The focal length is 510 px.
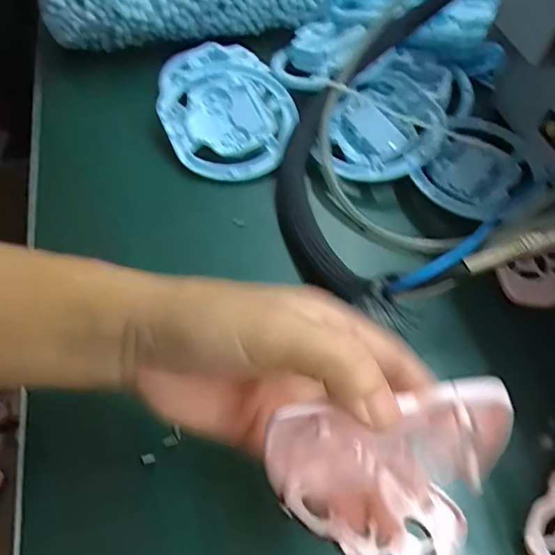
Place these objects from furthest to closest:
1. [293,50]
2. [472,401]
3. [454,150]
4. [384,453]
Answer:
[293,50]
[454,150]
[384,453]
[472,401]

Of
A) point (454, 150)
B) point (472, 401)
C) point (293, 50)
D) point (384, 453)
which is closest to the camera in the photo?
point (472, 401)

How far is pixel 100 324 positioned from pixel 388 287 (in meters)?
0.17

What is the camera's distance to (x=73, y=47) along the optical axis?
17.81 inches

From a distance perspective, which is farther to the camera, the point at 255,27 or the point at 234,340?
the point at 255,27

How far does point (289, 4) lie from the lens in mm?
483

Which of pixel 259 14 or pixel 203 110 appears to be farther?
pixel 259 14

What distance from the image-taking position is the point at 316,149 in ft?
1.29

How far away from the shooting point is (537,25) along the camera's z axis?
12.93 inches

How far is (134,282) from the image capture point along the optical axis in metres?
0.20

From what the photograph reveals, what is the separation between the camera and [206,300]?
0.19 meters

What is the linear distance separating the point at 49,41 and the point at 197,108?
0.14m

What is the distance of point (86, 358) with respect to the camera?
0.671ft

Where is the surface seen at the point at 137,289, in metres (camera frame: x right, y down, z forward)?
(-0.055, 0.005, 0.202)

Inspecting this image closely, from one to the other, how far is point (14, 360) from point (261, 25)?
1.328 ft

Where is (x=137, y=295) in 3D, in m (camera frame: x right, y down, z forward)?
(-0.054, 0.007, 0.200)

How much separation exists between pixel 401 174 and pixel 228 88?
0.523 feet

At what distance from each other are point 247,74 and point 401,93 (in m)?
0.13

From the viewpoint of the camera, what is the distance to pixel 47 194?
764mm

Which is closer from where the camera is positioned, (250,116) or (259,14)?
(250,116)

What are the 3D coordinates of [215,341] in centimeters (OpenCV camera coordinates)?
(-2.3, 2.4, 18.7)

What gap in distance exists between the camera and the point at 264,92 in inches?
17.46

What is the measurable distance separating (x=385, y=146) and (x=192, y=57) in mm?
184
